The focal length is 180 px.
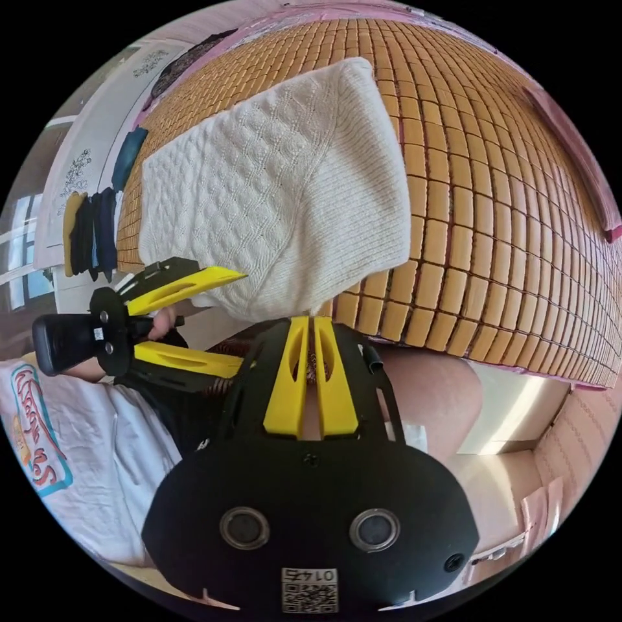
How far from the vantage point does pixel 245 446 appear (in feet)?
0.15

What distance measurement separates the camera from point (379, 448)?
0.152 feet

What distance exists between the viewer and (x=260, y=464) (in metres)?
0.04

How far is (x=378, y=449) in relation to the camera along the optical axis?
46 mm

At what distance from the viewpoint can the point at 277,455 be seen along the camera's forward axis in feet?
0.15
